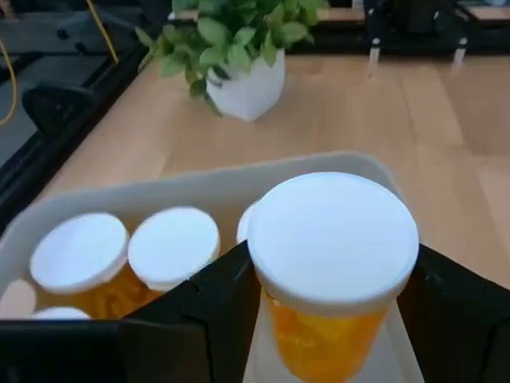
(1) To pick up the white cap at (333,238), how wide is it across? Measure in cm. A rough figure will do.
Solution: 4 cm.
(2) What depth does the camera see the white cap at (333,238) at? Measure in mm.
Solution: 90 mm.
